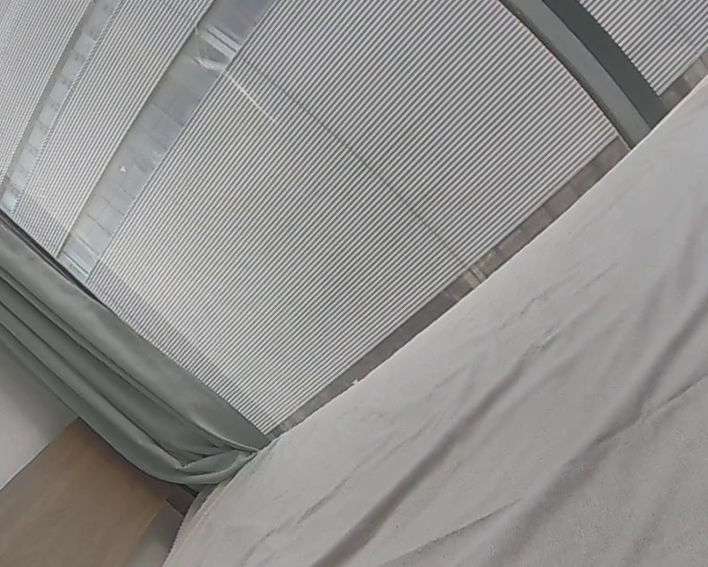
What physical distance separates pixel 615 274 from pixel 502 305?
0.25 m

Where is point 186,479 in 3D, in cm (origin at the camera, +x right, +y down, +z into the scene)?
(-47.7, 57.1, 123.3)

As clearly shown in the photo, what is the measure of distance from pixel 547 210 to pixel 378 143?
44.0cm

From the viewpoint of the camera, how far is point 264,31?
3.808 ft

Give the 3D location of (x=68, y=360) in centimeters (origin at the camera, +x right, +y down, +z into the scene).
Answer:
(-82.5, 19.8, 118.3)

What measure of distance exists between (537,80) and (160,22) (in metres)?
0.95

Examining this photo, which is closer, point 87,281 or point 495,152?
point 495,152

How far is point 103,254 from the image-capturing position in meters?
1.33

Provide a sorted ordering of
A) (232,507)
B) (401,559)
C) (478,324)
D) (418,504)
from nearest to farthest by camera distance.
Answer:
(401,559), (418,504), (478,324), (232,507)

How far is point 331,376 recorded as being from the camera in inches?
53.34

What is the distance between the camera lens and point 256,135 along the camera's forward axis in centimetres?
122.6

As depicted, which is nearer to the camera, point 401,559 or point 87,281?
point 401,559

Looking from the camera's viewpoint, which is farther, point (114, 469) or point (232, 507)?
point (114, 469)

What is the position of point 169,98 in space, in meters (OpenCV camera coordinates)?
(-0.466, -0.523, 1.211)

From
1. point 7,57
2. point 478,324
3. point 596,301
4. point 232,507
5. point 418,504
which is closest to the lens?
point 418,504

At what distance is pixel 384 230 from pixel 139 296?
75.5 cm

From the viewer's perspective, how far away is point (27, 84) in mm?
1210

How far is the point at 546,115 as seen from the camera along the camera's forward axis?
3.802 feet

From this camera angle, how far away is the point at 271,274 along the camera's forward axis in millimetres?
1307

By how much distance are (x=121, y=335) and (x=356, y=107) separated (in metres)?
0.89

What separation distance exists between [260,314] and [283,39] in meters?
0.73

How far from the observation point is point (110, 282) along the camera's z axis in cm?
135.4

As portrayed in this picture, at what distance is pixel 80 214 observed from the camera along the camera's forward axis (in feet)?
4.29
